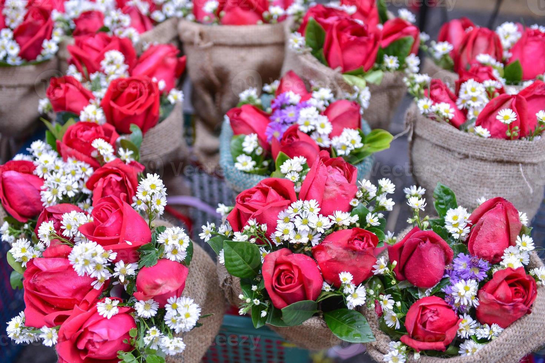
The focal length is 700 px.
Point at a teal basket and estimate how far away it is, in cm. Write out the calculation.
Pixel: (253, 179)
Edge pixels: (220, 163), (373, 159)
Size in pixels = √((373 - 220)² + (163 - 159)²) = 153 px
Actual size ≈ 17.1 cm
Distance = focal length × actual size / size in pixels = 700 × 17.1 / 153 = 78.2 cm
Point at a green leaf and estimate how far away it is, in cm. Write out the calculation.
Pixel: (349, 326)
Edge pixels: (323, 313), (374, 338)
Size in pixels = √((374 - 323)² + (338 - 313)²) = 57 px
Actual size ≈ 5.0 cm
Distance = focal length × actual size / size in pixels = 700 × 5.0 / 57 = 61.4 cm
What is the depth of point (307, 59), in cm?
87.5
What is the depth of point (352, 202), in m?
0.66
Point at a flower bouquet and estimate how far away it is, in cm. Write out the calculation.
Pixel: (304, 252)
Edge pixels: (270, 326), (347, 163)
Size in pixels = √((347 - 270)² + (326 - 163)²) = 180 px
Actual size ≈ 16.4 cm
Distance = focal length × actual size / size in pixels = 700 × 16.4 / 180 = 63.8 cm
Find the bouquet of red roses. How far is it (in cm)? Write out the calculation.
Pixel: (295, 132)
Edge pixels: (223, 141), (387, 132)
Size in pixels = √((387 - 223)² + (141 - 132)²) = 164 px
Actual size ≈ 18.0 cm
Distance = focal length × actual size / size in pixels = 700 × 18.0 / 164 = 76.8 cm
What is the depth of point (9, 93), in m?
0.94
